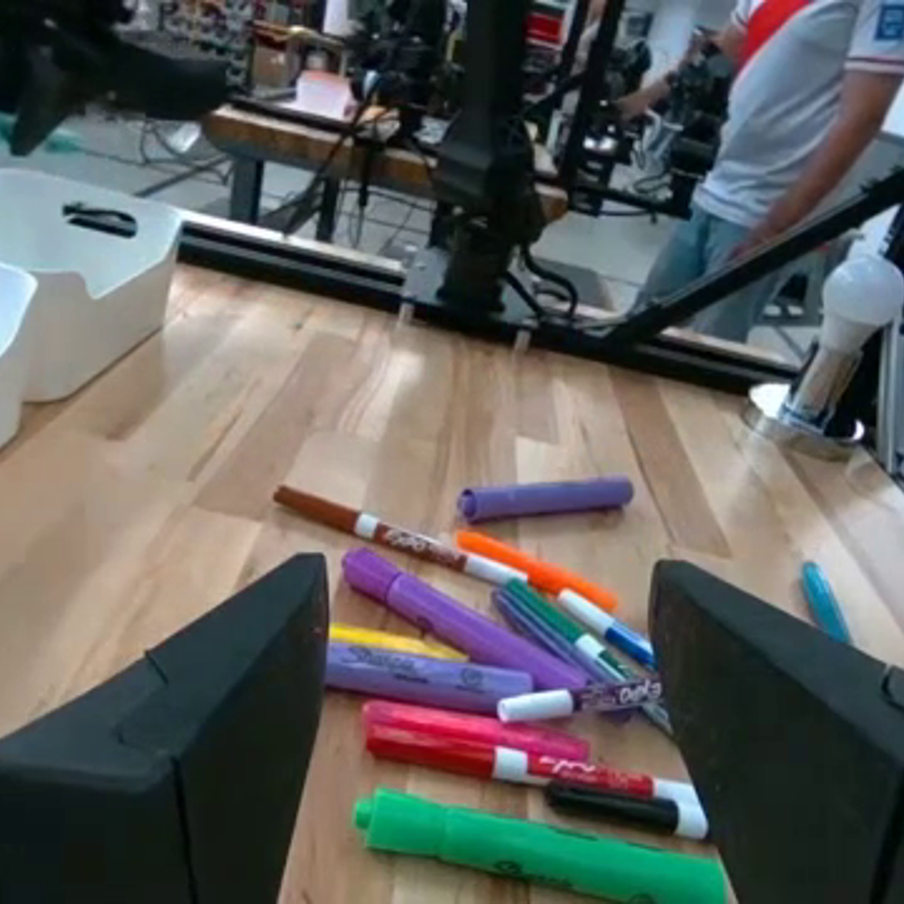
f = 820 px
Query: To put the purple marker located at (x=395, y=588) where the green marker located at (x=546, y=855) is, should it go right or left in the photo?
Result: right
Query: With fingertips that can travel 20 inches in a straight line, would the gripper manage to reach the red marker located at (x=453, y=754)? Yes or no?
Result: yes
Query: Image question: is the purple marker located at (x=395, y=588) up or down from the green marker located at (x=546, y=855)?
Result: up
Query: Would the fingertips overshoot the green marker located at (x=546, y=855) if the gripper advanced 2 inches? Yes or no?
Result: no
